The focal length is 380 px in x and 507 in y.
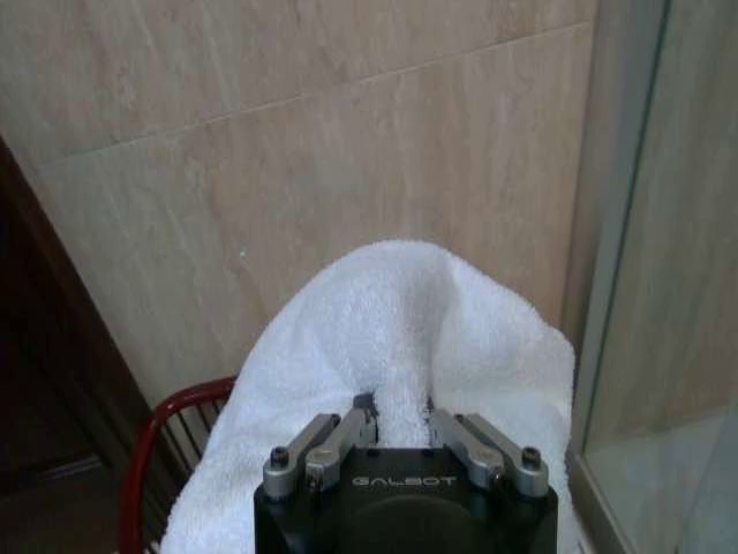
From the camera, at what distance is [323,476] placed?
0.411 ft

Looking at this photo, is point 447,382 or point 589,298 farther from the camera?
point 589,298

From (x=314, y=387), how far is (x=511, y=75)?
266mm

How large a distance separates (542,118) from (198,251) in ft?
1.115

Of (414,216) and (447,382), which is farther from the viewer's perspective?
(414,216)

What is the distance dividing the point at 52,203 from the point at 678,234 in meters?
0.624

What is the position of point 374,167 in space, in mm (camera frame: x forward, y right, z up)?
(351, -2, 81)

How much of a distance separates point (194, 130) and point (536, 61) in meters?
0.300

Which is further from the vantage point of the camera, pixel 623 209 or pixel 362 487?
pixel 623 209

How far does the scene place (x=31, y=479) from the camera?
615 millimetres

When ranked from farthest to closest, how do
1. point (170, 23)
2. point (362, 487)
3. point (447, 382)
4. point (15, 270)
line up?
1. point (15, 270)
2. point (170, 23)
3. point (447, 382)
4. point (362, 487)

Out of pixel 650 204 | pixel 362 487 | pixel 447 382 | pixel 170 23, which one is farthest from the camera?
pixel 650 204

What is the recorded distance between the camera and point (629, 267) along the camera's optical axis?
1.378 ft

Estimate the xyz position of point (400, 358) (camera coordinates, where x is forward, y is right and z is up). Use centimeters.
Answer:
(19.2, 1.3, -2.8)

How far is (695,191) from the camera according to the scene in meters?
0.388

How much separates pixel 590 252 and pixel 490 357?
0.706ft

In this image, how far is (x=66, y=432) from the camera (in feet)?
1.908

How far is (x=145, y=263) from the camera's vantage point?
14.37 inches

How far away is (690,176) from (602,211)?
121 mm

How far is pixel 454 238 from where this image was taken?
390 mm

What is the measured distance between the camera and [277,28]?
0.973 ft

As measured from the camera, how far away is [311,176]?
348mm

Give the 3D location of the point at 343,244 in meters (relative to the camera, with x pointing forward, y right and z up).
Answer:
(0.379, -0.033, 0.030)
